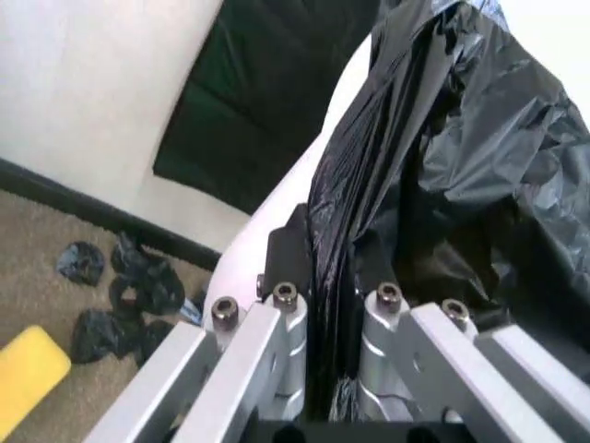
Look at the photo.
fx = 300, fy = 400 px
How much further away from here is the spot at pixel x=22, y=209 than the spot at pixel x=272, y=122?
82 mm
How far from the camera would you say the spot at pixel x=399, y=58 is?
112 mm
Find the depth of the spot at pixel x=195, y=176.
401 mm
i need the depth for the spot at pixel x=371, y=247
103 mm
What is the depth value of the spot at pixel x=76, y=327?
443 mm
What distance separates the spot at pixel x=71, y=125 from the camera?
367 mm
